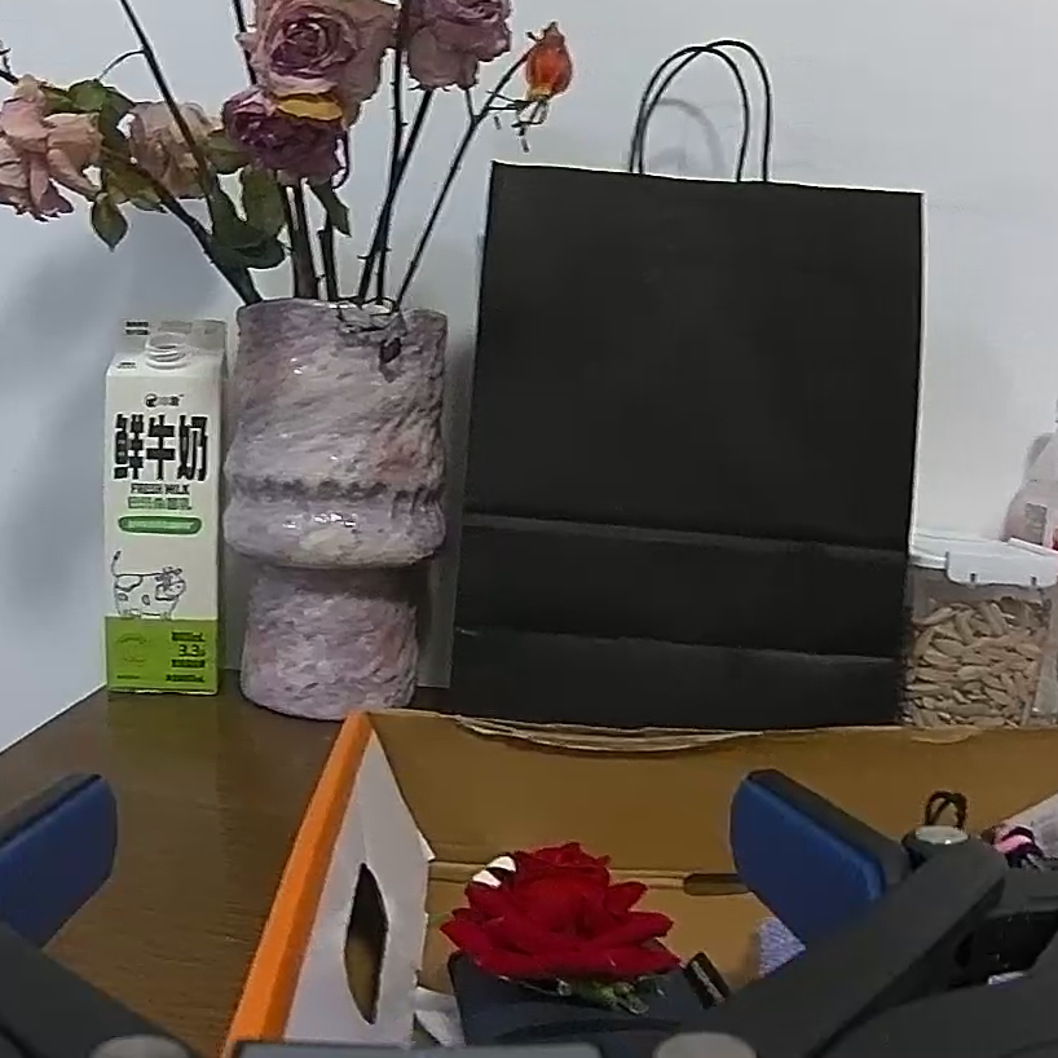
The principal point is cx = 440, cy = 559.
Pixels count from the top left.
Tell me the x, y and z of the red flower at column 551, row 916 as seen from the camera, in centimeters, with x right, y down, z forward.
(3.1, 9.3, 22.5)

